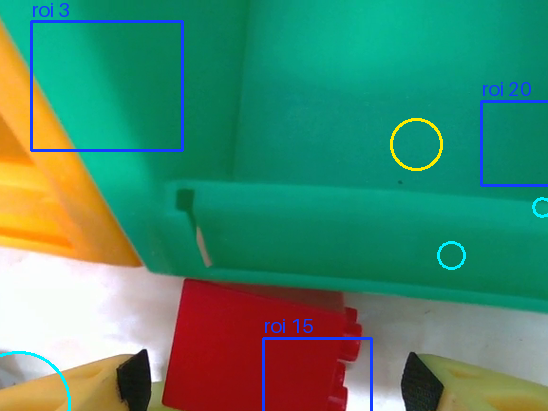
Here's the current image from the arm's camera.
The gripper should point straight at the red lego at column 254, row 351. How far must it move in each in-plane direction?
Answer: Left by 5 mm; up by 10 mm
